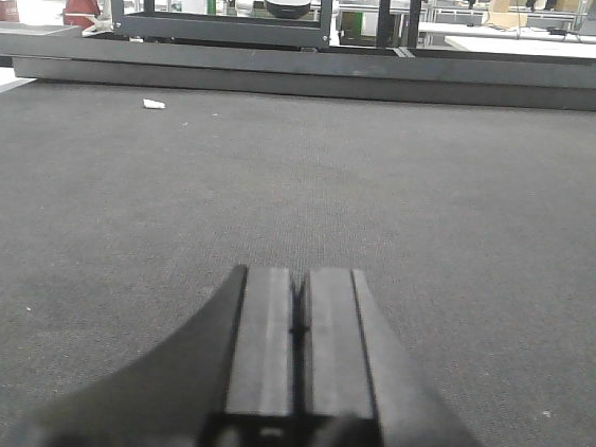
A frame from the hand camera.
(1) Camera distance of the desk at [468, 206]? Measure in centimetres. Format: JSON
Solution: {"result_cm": 54}
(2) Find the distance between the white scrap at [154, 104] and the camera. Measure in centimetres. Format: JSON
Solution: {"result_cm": 81}
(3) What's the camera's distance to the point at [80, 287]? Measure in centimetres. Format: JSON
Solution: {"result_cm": 37}
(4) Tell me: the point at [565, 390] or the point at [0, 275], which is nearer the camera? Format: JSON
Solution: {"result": "point at [565, 390]"}
